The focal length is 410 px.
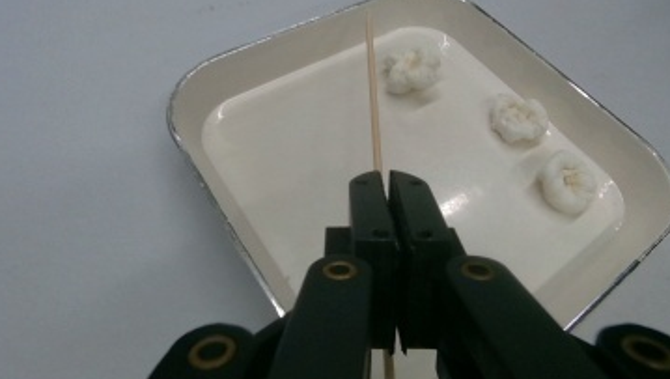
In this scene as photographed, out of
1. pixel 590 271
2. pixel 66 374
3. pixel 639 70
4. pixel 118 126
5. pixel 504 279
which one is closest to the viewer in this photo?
pixel 504 279

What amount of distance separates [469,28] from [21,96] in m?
0.200

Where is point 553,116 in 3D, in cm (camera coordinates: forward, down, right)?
(17.6, -3.2, 9.7)

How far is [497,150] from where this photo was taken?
16.8 cm

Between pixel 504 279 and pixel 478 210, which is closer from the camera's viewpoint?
pixel 504 279

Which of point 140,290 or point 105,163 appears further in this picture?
point 105,163

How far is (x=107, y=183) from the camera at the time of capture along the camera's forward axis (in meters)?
0.150

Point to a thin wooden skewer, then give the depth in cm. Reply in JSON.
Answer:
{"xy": [374, 99], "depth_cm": 17.5}

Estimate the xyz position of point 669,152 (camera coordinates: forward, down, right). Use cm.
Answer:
(17.9, -1.7, 15.2)

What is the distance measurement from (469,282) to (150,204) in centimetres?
12.0

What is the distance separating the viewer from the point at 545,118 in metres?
0.168

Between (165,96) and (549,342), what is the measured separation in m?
0.167

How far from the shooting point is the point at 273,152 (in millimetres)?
160

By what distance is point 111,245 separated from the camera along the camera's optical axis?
0.453ft

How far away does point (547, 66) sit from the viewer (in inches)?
6.79

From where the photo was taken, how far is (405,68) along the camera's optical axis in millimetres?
173

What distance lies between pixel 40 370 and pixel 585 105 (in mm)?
214

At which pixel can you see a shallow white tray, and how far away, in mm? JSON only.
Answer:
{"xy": [282, 157], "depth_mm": 159}

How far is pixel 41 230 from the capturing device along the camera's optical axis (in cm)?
13.9
